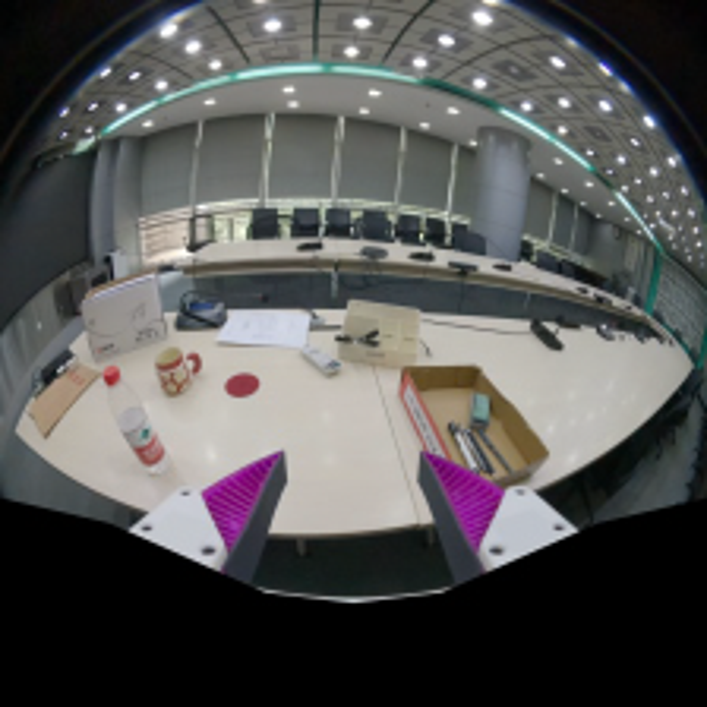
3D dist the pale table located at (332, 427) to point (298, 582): 925mm
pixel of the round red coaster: (244, 386)
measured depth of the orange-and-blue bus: not in this picture
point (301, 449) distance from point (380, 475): 157mm
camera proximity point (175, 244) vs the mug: the mug
